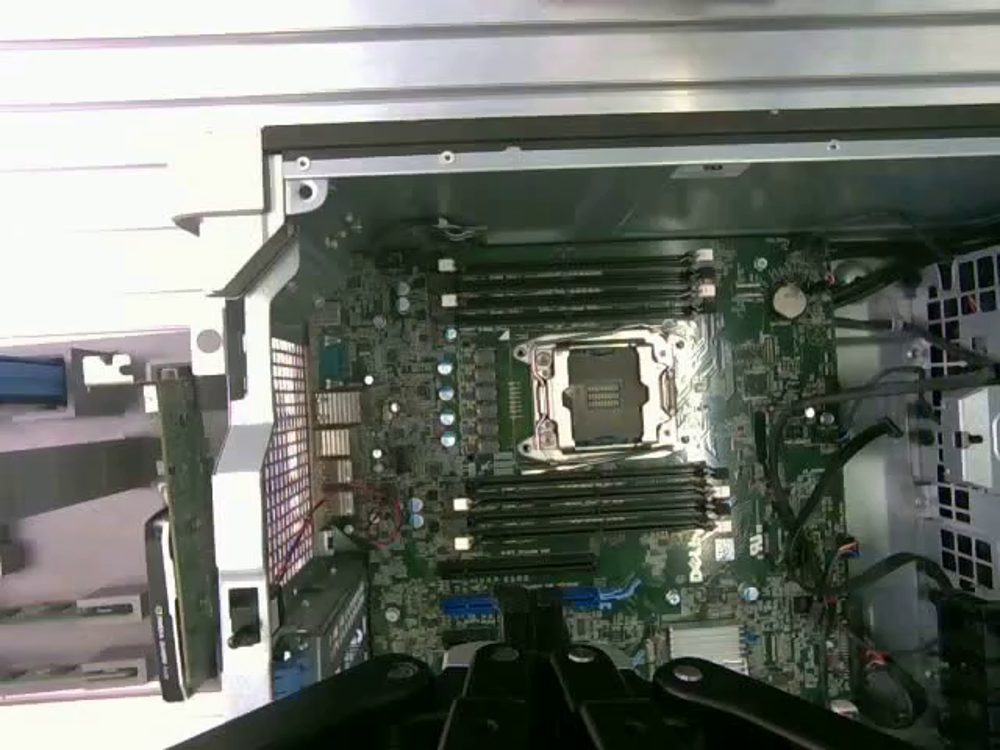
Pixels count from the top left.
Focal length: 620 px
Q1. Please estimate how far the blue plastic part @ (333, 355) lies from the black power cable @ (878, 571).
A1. 13.7 inches

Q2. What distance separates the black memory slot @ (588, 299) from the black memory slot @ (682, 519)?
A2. 5.5 inches

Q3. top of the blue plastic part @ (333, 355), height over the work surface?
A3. 0.9 inches

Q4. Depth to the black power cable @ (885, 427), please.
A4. 14.4 inches

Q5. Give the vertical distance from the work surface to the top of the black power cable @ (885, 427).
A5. 0.7 inches

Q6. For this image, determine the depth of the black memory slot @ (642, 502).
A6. 14.2 inches

